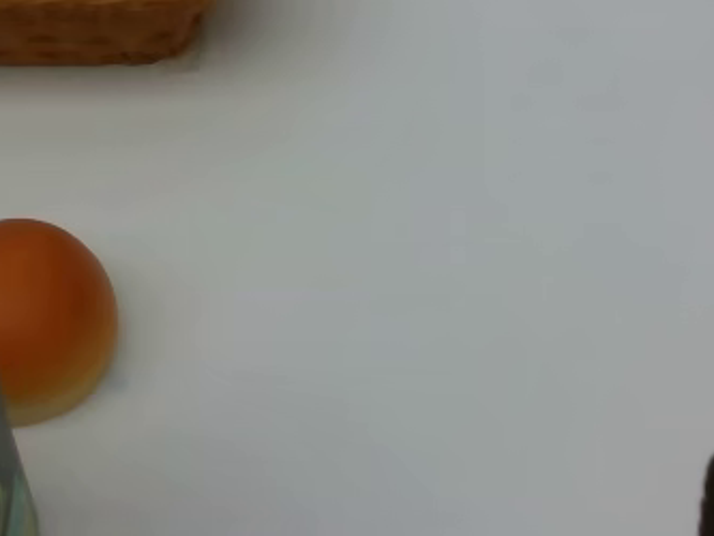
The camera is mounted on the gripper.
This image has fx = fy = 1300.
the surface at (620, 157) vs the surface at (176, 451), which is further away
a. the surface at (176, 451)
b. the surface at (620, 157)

b

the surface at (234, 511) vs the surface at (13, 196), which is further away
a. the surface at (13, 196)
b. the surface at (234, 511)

a

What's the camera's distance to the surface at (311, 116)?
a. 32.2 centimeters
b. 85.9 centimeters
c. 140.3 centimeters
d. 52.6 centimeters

d

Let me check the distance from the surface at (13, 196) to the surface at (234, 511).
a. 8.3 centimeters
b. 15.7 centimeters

b

